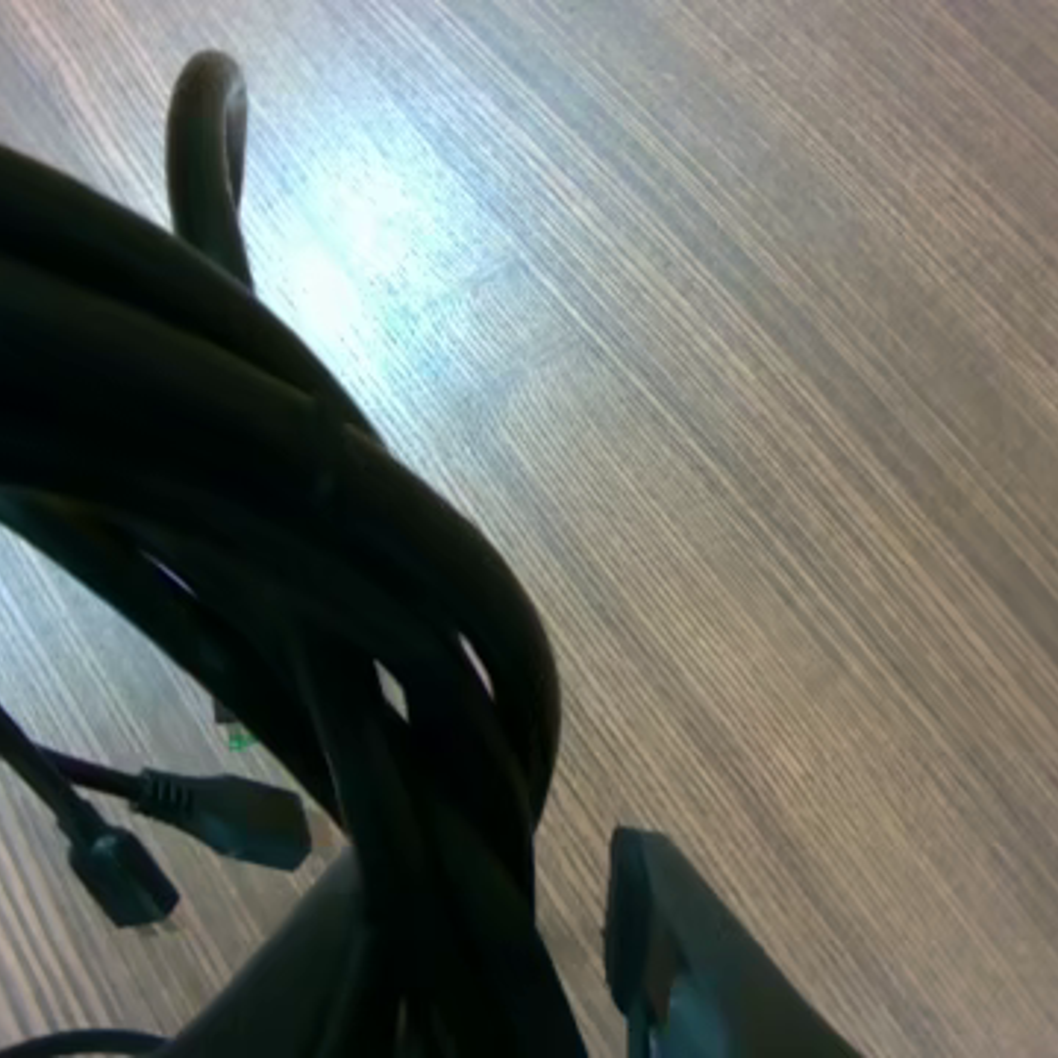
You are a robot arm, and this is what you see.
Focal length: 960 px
Measured across, the plug near (239, 812) comes to two centimetres.
Relative to the camera, the plug near (239, 812) sits at a depth of twenty-five centimetres.
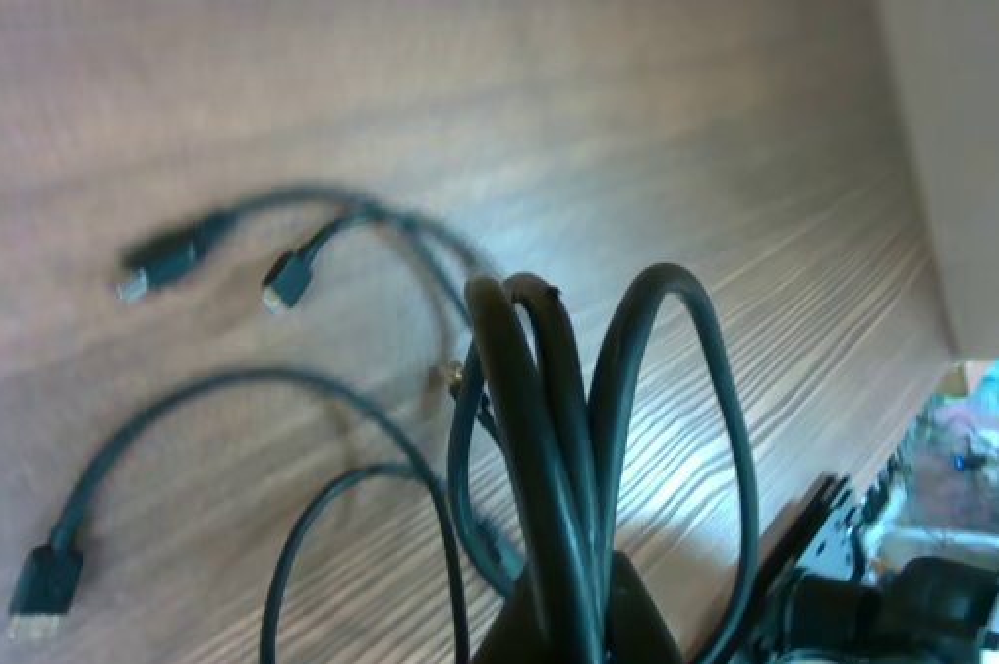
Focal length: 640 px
Relative to the camera, the plug near (46, 588) sits at a depth of twenty-two centimetres.
